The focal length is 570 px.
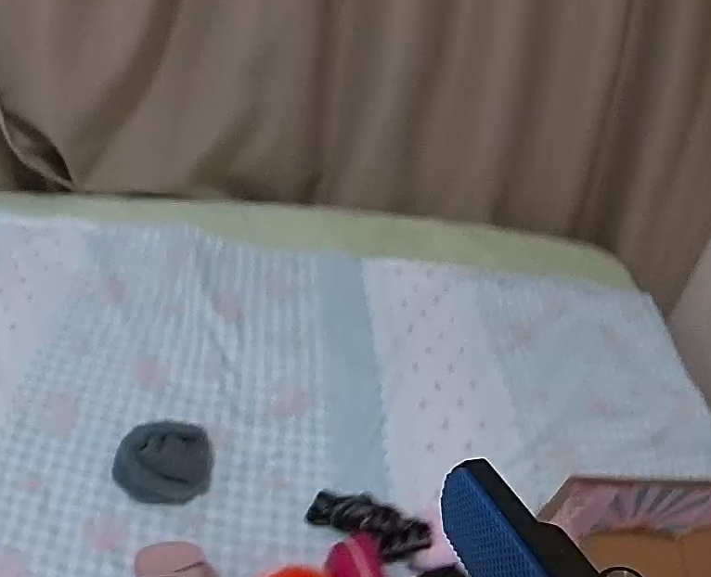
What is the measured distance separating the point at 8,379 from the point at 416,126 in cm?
77.8

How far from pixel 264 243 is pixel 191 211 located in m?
0.151

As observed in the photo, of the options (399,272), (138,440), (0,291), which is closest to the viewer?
(138,440)

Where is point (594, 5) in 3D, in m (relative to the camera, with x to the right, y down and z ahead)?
(0.452, -0.485, 0.865)

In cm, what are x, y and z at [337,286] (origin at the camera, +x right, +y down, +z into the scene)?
(-2.7, -0.4, 86.6)

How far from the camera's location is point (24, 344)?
651mm

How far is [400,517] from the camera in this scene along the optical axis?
0.549m

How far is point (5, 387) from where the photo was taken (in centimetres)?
59.2

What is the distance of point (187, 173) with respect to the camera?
938mm

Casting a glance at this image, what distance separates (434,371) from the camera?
76.7 centimetres

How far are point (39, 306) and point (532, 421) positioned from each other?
27.35 inches

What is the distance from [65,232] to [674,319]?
1.208 m

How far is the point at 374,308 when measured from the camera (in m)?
0.844

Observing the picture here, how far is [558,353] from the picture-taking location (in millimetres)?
841

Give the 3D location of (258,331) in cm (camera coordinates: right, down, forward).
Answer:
(-12.9, 5.8, 76.0)

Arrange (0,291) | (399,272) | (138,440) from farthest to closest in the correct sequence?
(399,272), (0,291), (138,440)

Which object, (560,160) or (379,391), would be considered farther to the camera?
(560,160)

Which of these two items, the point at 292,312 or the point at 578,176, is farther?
the point at 578,176

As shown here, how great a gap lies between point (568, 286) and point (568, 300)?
4.3 centimetres

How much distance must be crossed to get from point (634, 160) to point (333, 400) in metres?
0.767

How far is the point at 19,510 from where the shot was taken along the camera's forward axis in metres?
0.476

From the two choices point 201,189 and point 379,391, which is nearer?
point 379,391

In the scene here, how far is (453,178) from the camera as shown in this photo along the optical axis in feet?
3.437
